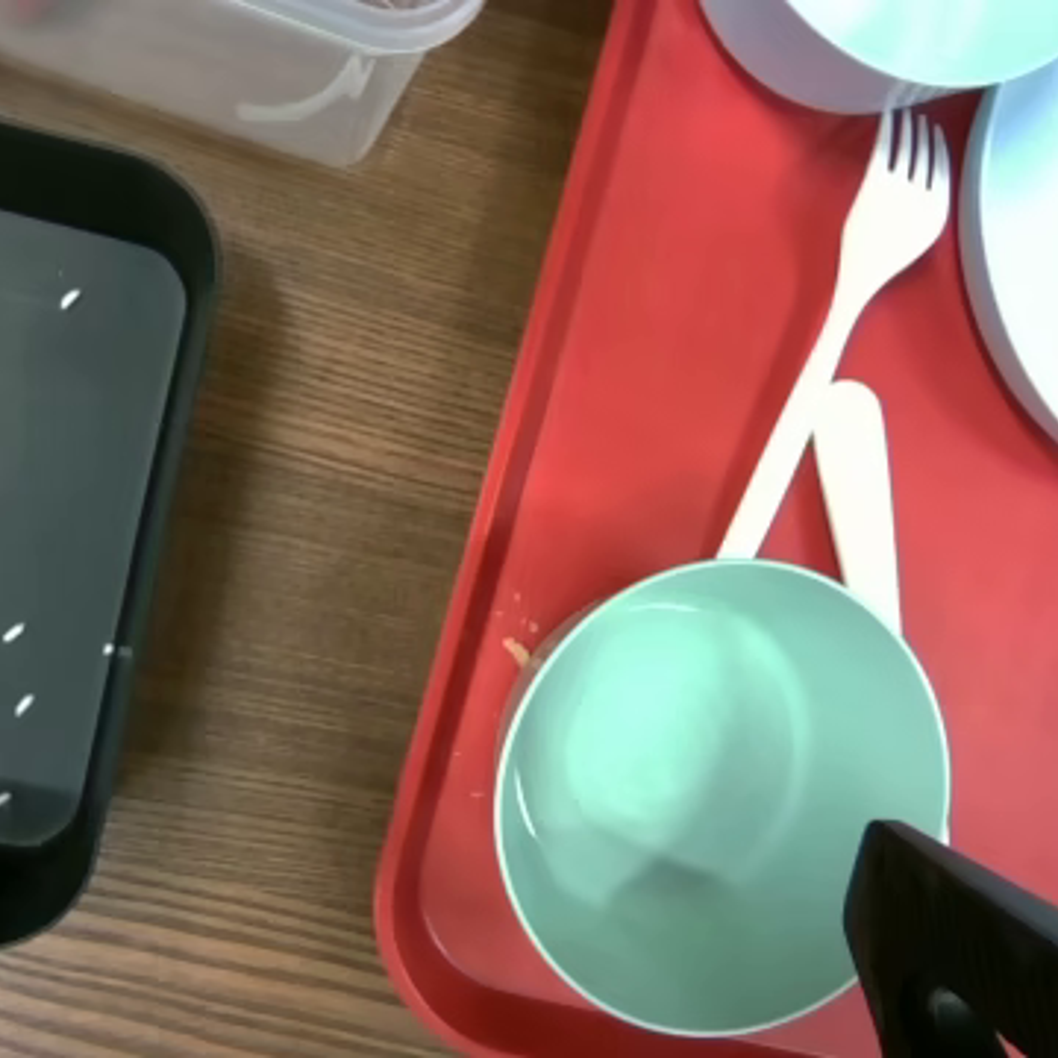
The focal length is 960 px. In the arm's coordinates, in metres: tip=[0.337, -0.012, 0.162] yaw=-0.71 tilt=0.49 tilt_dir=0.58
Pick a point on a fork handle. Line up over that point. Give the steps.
Fork handle: pixel (756, 512)
Going straight down, the gripper lands at: (299, 658)
Gap right in the picture ≈ 0.132 m
Gap up in the picture ≈ 0.042 m
Picture right, in the arm's axes = (cos(yaw), sin(yaw)) = (cos(-0.71), sin(-0.71)) = (0.758, -0.652)
Picture up, in the arm's axes = (-sin(yaw), cos(yaw)) = (0.652, 0.758)
Move = gap right × picture right + gap up × picture up = 0.132 × (0.758, -0.652) + 0.042 × (0.652, 0.758) = (0.127, -0.054) m
New position = tip + move = (0.337, -0.012) + (0.127, -0.054) = (0.464, -0.066) m
Length of the move = √(0.127² + (-0.054)²) = 0.138 m
Already lined up (within 0.02 m)? 0.138 ≥ 0.02, so no
